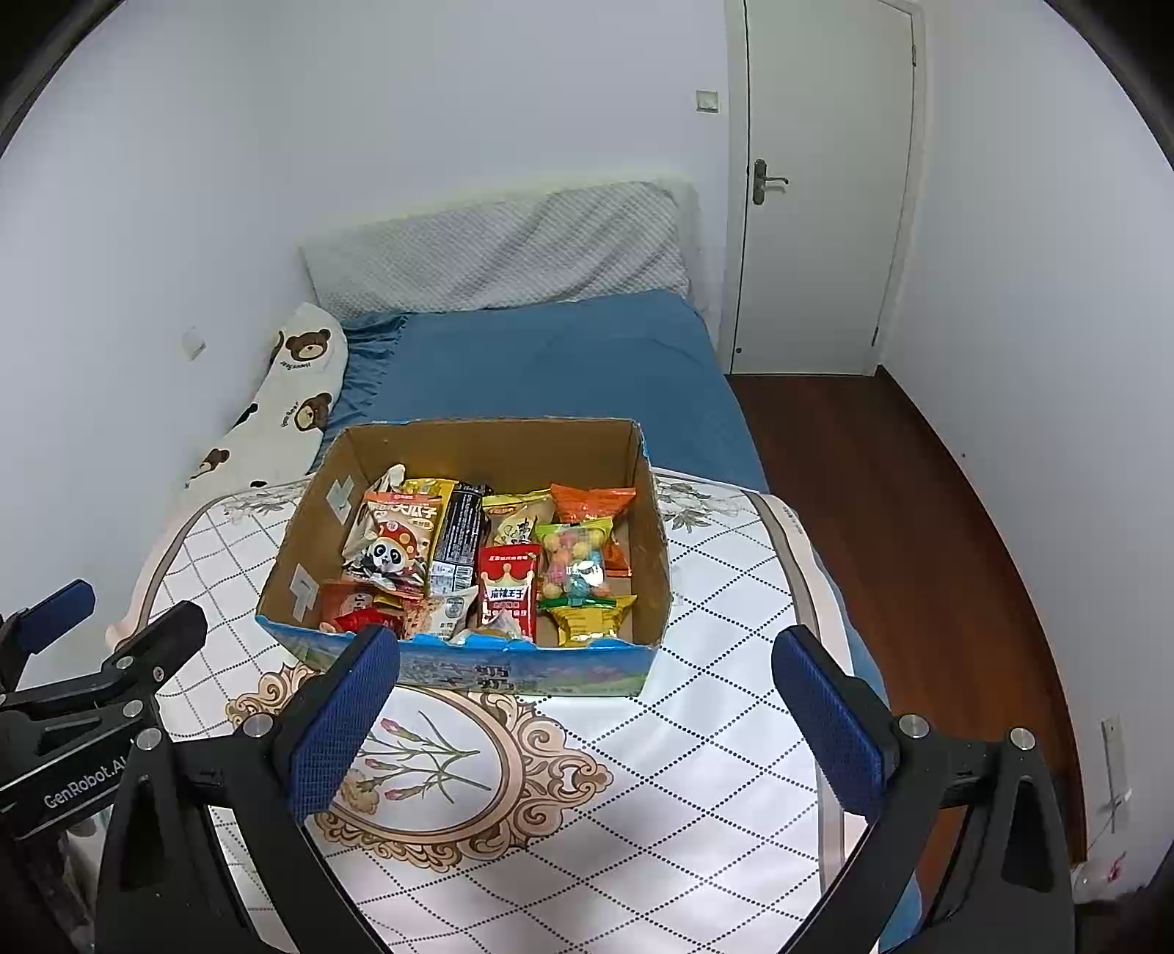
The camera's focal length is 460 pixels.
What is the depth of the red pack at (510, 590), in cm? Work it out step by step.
True size ~ 5.2 cm
Endpoints: (479, 588), (535, 592)
Size in pixels = sqrt((535 - 479)**2 + (592 - 588)**2) = 56 px
Distance = focal length * true size / size in pixels = 460 * 5.2 / 56 = 42.7 cm
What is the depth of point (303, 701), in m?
0.064
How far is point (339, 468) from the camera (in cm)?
44.7
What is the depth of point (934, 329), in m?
1.418
